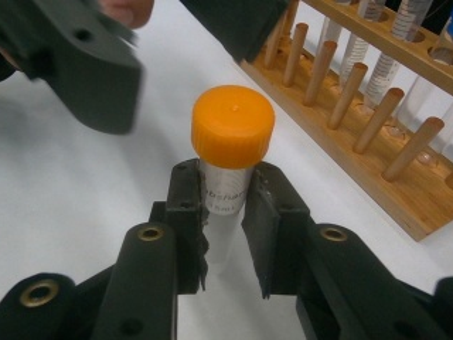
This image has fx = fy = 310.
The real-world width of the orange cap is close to 16 mm.
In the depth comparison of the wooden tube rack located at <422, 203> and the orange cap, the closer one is the orange cap.
